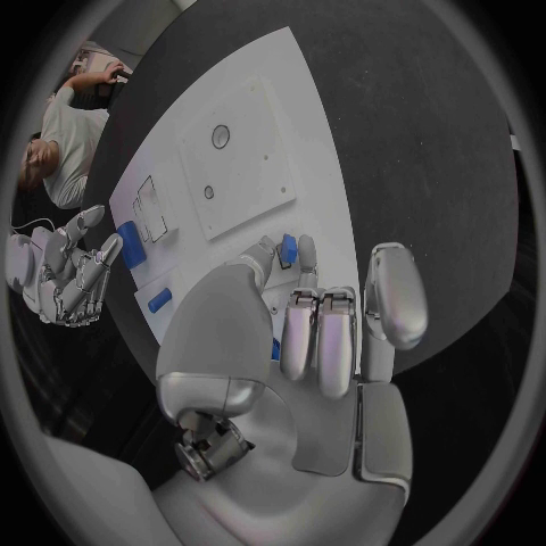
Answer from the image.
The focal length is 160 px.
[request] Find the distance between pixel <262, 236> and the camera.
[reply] roughly 162 mm
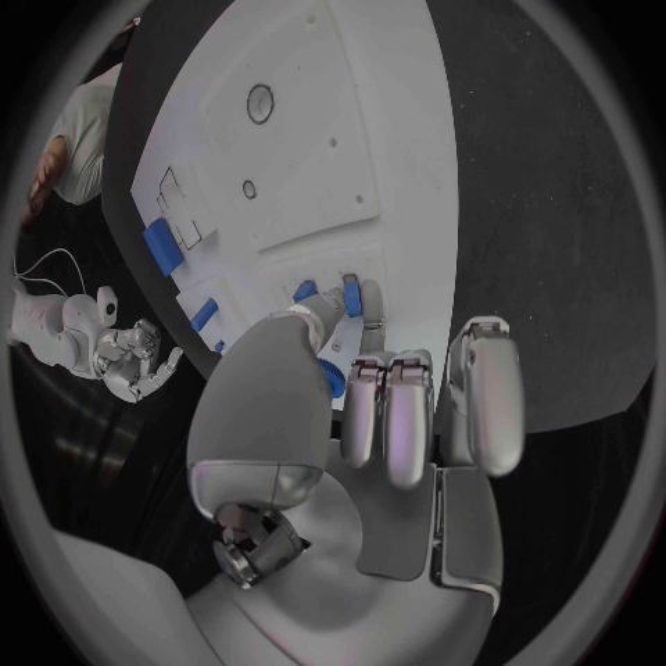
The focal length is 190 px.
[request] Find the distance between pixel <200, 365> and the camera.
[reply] roughly 462 mm
